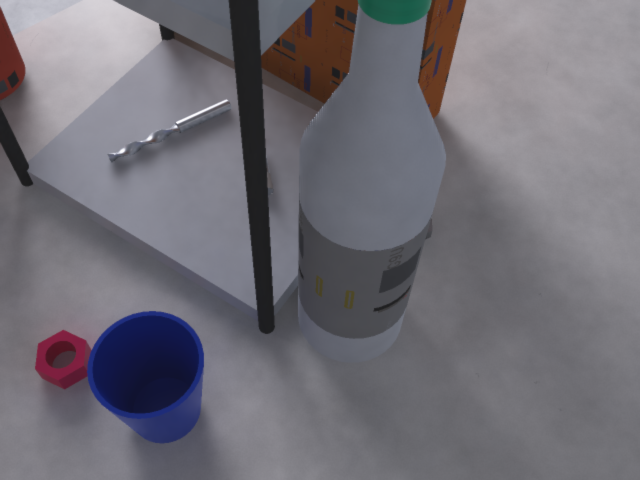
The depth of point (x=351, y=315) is 460 mm.
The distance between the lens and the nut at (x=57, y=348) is 512 mm.
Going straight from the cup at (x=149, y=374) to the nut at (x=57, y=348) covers 69 mm.
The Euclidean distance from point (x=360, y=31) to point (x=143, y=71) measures 379 mm.
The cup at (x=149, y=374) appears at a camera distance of 499 mm.
